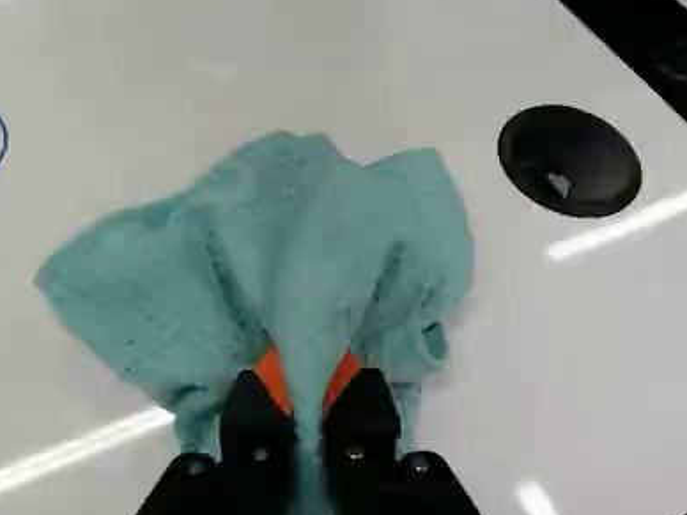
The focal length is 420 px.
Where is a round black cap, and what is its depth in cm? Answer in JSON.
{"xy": [572, 161], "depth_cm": 26.5}
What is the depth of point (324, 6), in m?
0.33
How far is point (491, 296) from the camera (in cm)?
22.8
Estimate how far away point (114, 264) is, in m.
0.19
